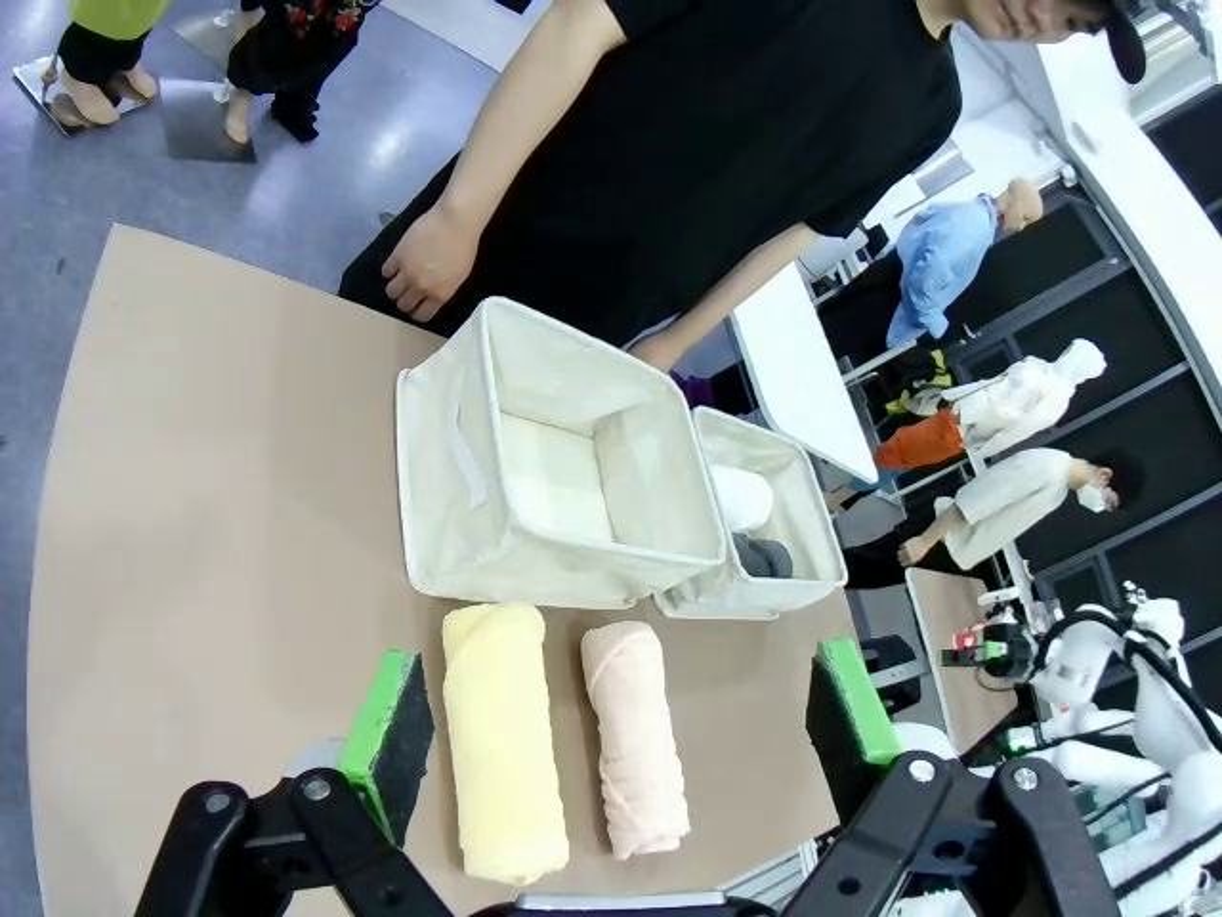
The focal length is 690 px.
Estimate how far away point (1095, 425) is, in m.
3.80
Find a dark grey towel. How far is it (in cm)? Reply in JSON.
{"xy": [764, 554], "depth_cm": 84.4}
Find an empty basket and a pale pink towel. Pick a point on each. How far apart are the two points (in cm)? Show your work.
Empty basket: pixel (480, 480), depth ≈ 51.8 cm
Pale pink towel: pixel (634, 734), depth ≈ 57.4 cm
Gap across the image ≈ 25.2 cm
Depth gap = 57.4 − 51.8 = 5.6 cm
Total distance = √(gap across the image² + depth gap²) = √(25.2² + 5.6²) = 25.8 cm
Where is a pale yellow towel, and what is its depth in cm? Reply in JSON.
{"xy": [506, 734], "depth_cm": 47.4}
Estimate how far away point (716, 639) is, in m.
0.83
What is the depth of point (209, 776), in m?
0.35
